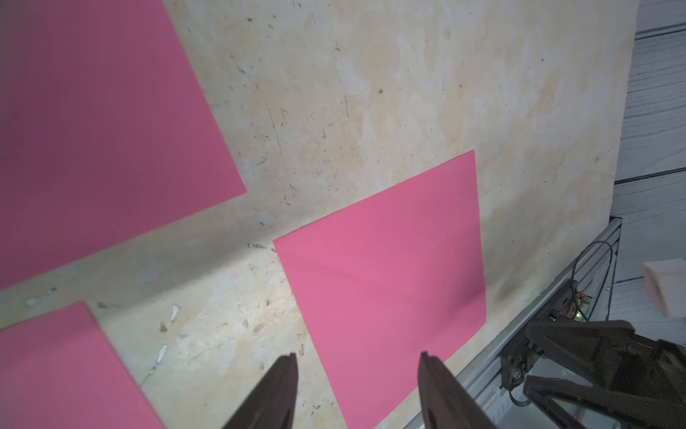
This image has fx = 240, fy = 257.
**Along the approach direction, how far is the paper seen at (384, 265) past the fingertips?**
about 0.092 m

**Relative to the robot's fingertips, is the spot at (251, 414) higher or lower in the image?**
lower

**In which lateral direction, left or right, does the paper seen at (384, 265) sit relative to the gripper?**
right

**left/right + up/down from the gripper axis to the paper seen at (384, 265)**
right by 0.028 m, then down by 0.025 m

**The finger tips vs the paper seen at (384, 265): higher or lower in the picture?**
lower

